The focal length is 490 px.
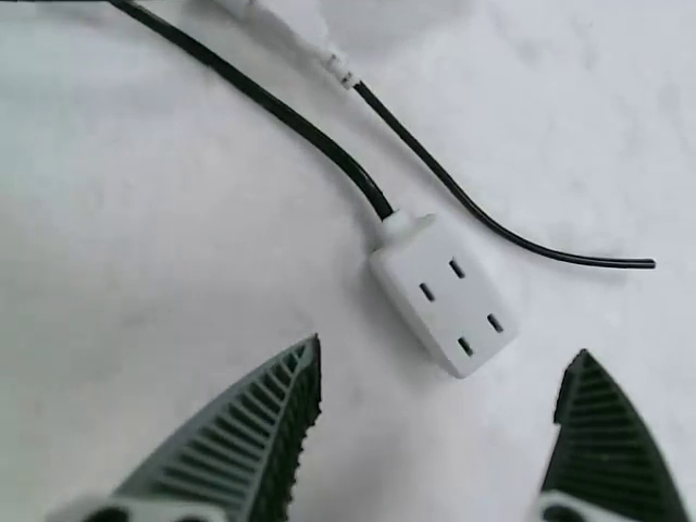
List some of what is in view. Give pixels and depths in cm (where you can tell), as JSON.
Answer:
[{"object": "white outlet block", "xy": [445, 294], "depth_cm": 16.3}, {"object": "thick black cord", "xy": [273, 110]}, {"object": "white table", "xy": [129, 219], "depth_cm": 15.9}, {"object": "loose white plug", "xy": [284, 23], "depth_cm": 15.4}]

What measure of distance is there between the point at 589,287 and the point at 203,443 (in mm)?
149

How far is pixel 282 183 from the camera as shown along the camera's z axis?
0.163 meters

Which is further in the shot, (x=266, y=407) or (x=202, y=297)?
(x=202, y=297)

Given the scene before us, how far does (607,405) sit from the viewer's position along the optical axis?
97 mm

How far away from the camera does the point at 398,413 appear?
179 mm

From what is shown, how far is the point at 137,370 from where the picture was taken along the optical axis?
165 millimetres

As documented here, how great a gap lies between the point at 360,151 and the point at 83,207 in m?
0.090

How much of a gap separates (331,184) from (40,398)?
0.117m

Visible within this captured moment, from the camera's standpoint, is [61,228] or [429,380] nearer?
[61,228]

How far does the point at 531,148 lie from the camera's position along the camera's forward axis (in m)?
0.171

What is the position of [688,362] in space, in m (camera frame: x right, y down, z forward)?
(0.135, 0.041, 0.190)

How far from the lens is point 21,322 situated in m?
0.158

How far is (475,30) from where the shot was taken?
0.164 m

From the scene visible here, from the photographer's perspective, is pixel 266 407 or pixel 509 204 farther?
pixel 509 204

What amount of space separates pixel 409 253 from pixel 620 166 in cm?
8.4

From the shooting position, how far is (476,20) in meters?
0.163

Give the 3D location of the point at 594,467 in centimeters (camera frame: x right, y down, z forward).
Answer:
(4.6, 3.7, 8.8)
